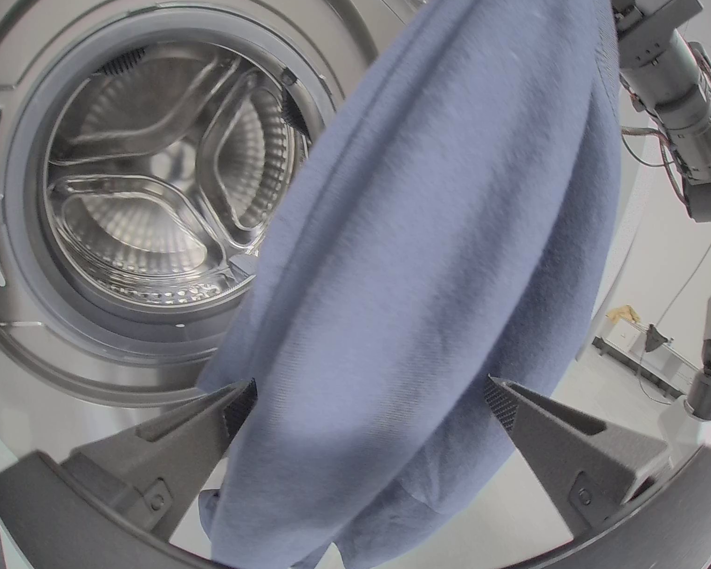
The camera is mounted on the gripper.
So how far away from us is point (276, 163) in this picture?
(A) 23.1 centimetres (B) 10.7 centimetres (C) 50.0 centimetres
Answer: (C) 50.0 centimetres
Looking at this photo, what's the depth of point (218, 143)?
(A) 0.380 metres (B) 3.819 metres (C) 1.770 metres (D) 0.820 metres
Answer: (A) 0.380 metres
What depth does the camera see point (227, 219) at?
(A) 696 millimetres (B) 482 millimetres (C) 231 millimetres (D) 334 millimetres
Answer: (B) 482 millimetres
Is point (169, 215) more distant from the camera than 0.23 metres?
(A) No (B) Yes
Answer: (B) Yes
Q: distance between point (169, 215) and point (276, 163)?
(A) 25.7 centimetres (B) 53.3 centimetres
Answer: (A) 25.7 centimetres
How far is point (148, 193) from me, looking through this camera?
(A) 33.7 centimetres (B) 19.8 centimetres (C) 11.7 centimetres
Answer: (A) 33.7 centimetres
